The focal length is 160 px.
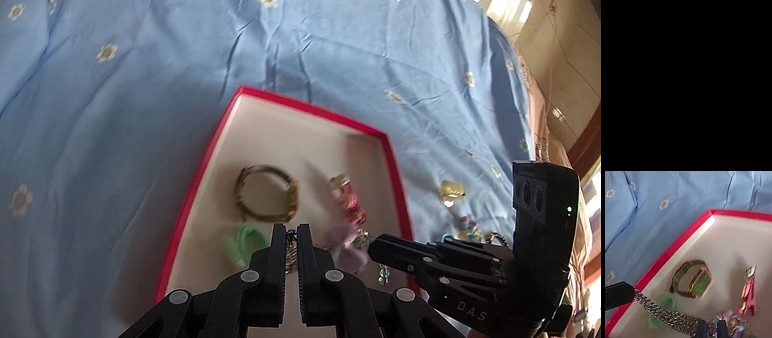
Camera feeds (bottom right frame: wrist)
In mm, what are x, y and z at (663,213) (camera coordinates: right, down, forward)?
(-82, -135, 516)

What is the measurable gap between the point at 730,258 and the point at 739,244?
3.0 cm

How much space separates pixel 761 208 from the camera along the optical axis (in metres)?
0.29

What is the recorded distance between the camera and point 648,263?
0.35m

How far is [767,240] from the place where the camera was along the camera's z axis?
0.21 meters

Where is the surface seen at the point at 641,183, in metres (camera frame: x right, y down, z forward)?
(-0.218, -0.326, 0.669)

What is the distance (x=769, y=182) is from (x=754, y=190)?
0.149ft

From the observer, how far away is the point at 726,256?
229 mm

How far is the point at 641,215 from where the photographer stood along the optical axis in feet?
2.13

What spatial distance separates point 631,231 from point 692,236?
388mm

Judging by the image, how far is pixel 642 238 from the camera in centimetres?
47.3

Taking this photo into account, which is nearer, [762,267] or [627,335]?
[762,267]

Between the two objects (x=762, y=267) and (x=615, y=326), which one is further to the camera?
(x=615, y=326)

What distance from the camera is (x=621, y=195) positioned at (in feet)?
2.30

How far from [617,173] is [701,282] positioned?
77.5 cm

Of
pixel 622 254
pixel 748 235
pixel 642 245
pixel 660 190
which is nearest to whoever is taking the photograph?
pixel 748 235

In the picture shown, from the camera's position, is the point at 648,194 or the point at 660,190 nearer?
the point at 660,190

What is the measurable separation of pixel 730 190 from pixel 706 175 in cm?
10.1

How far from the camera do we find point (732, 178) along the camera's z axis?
0.39m

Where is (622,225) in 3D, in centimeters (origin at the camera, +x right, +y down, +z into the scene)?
(-29.6, -14.0, 68.4)

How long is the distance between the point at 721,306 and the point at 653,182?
0.59 m

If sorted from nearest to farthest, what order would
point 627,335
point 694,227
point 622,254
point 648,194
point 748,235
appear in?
1. point 627,335
2. point 748,235
3. point 694,227
4. point 622,254
5. point 648,194

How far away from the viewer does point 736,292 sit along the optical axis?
7.06 inches
